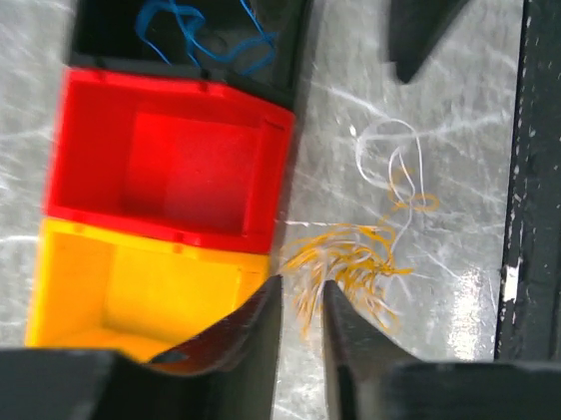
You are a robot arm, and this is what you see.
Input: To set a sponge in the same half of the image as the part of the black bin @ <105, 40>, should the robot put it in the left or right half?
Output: left
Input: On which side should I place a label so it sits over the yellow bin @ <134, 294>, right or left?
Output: left
